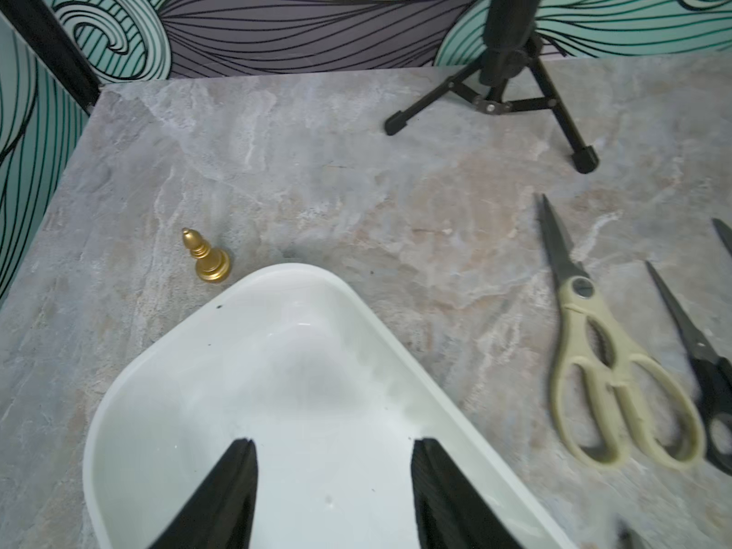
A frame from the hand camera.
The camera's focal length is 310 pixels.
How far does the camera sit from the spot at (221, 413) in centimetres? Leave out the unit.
20.6
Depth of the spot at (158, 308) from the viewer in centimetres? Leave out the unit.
25.1
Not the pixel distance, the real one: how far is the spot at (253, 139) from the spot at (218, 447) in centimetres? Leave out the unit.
28.6
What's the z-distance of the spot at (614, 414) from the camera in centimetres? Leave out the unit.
21.8
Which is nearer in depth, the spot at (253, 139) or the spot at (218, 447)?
spot at (218, 447)
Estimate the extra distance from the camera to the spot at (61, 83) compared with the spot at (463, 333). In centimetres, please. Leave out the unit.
7.9
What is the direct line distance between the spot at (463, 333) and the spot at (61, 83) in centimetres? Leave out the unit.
50.1
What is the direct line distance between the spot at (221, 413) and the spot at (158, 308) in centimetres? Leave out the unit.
11.2
